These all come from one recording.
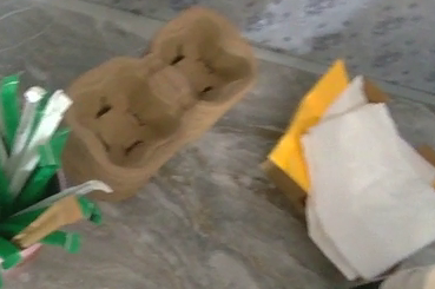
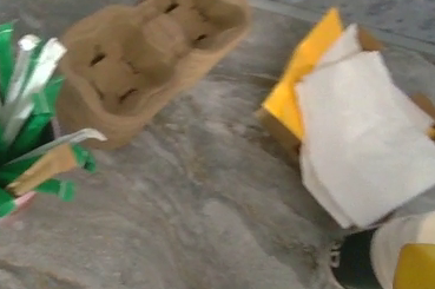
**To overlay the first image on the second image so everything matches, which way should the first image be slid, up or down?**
Up.

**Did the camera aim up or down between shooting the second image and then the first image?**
Up.

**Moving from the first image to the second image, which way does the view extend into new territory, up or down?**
Down.

